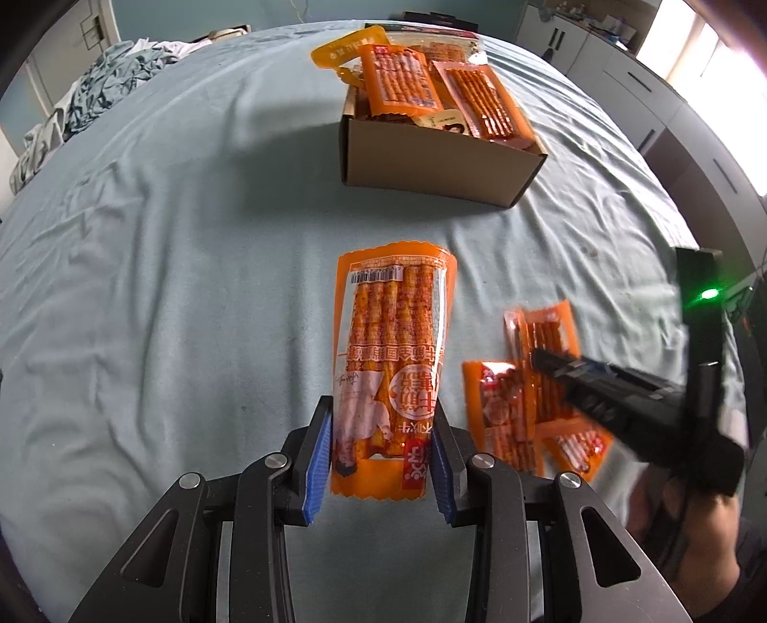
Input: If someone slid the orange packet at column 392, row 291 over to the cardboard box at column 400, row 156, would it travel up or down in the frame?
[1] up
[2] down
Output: [1]
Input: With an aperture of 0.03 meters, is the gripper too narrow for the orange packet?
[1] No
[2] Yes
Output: [2]
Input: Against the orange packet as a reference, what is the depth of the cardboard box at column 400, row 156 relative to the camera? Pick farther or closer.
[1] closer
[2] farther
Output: [2]
